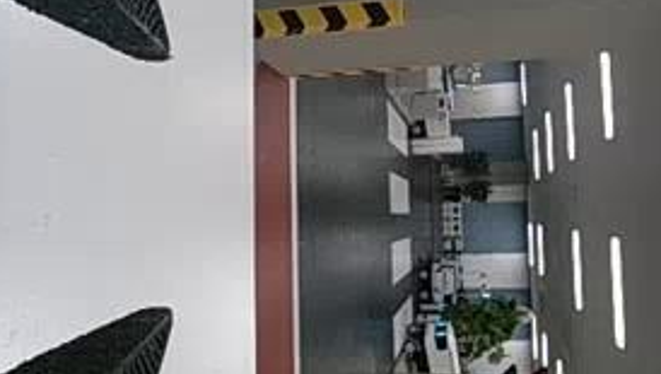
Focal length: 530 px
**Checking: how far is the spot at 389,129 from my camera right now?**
6.985 metres.

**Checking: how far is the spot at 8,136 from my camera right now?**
0.315 metres.

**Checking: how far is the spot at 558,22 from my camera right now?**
2.234 metres.

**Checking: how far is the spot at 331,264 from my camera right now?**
4.044 metres.

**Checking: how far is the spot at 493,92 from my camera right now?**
10.689 metres.

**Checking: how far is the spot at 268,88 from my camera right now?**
2.908 metres.

